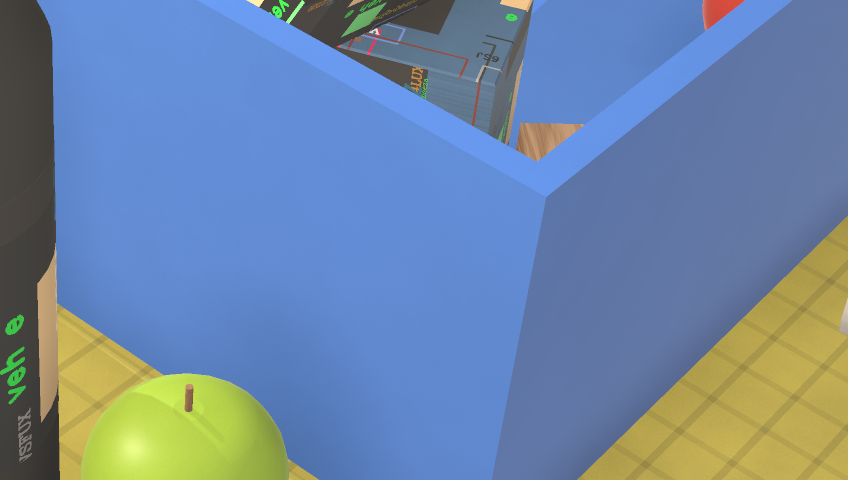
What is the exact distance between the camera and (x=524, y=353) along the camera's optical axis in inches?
23.87

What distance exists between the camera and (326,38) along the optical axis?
72.7 cm

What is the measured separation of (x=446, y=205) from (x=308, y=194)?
5.7cm

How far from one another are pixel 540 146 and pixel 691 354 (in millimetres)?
103

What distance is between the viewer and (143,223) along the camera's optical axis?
0.690m

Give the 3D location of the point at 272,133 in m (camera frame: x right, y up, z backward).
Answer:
(-0.047, 0.033, -0.622)

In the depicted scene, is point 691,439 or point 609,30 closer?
point 691,439

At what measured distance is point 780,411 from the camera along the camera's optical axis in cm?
74.9

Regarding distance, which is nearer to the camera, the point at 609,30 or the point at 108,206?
the point at 108,206

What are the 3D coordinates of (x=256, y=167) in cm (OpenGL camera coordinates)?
(-5.3, 2.3, -63.6)

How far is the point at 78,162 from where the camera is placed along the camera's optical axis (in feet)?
2.287

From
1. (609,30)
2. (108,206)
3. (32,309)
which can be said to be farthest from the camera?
(609,30)

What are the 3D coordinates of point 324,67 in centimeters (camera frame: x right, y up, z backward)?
(-3.0, 5.2, -59.5)

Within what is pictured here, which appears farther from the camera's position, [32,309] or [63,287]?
[63,287]

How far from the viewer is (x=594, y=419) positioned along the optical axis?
2.278ft

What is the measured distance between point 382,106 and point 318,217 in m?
0.058

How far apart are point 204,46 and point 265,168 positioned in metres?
0.043

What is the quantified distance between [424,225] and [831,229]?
0.289 m

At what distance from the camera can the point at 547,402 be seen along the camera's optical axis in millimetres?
645

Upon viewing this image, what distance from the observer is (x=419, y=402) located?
64.2 centimetres

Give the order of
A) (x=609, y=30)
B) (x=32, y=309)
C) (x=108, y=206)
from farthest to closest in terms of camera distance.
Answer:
(x=609, y=30)
(x=108, y=206)
(x=32, y=309)

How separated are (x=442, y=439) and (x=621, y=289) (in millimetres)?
76

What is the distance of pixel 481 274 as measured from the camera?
23.35 inches
